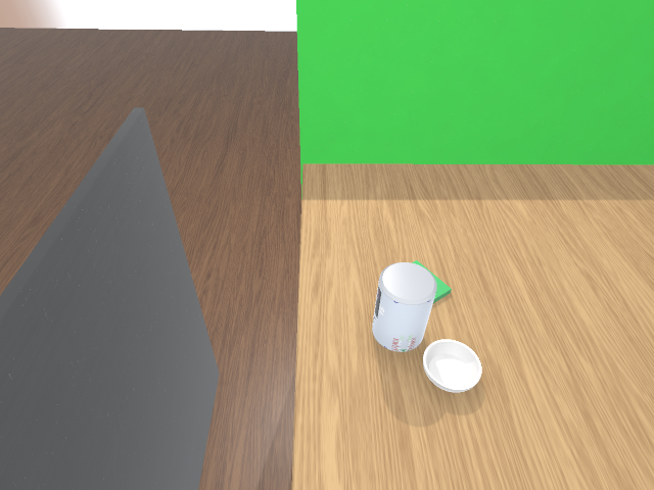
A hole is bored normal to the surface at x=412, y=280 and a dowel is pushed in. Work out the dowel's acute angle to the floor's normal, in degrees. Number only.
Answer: 0
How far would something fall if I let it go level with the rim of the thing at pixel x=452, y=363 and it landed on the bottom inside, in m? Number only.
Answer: 0.018
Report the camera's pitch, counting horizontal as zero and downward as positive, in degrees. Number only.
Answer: 42
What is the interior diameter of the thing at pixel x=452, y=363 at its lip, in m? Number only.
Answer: 0.069
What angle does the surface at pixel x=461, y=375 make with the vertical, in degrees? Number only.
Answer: 90
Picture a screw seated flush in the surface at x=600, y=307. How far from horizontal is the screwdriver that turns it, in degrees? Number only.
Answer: 90
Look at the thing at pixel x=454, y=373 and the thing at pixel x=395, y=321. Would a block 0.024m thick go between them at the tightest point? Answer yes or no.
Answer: no
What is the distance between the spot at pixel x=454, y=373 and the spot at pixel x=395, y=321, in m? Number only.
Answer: 0.110
